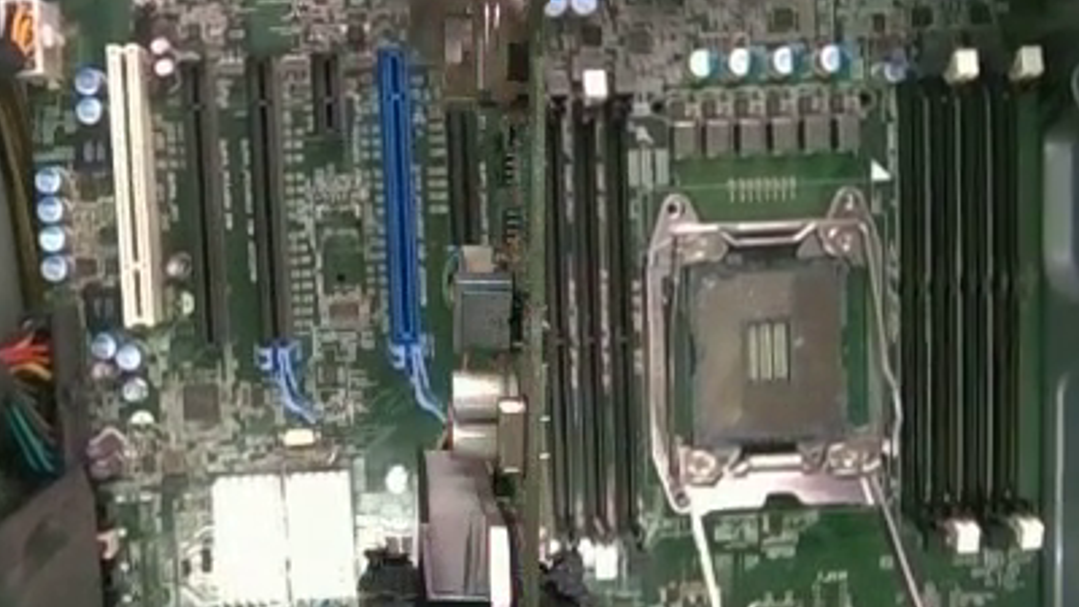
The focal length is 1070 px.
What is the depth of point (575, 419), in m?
0.341
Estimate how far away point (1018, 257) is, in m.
0.339
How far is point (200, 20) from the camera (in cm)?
33.4
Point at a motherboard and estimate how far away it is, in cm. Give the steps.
Pixel: (718, 241)
Edge pixels: (85, 311), (1034, 280)
Size in the image = √((1034 − 85)² + (311 − 280)²) = 950 px
Actual size ≈ 30.4 cm
Depth = focal length × actual size ÷ size in the image = 1070 × 30.4 ÷ 950 = 34.2 cm
